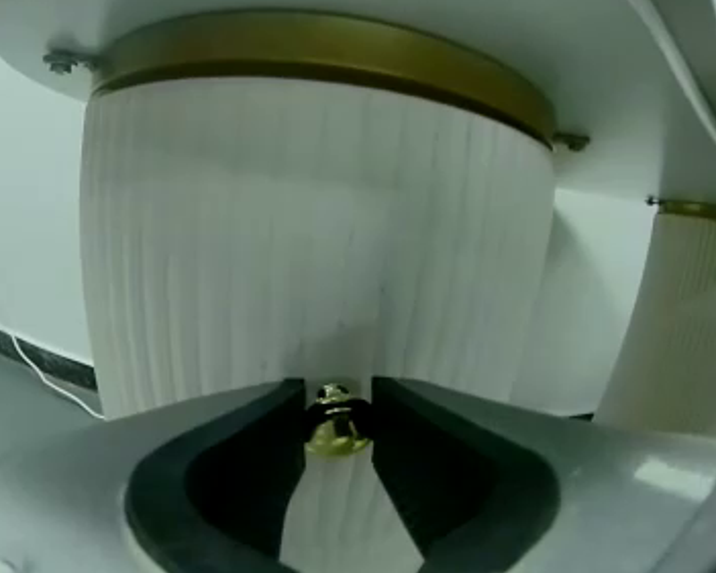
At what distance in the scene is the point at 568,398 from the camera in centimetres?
85.7

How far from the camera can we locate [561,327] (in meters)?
0.768

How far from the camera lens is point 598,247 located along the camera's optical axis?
695 mm

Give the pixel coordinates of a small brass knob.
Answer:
[335, 423]

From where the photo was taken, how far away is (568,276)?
2.357ft

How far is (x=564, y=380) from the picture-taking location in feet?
2.724

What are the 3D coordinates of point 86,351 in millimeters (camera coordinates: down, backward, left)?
(230, -755, 809)

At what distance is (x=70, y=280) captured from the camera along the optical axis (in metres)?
0.676

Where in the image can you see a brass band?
(327, 54)

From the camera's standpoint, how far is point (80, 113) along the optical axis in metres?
0.526

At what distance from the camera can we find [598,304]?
75.4cm
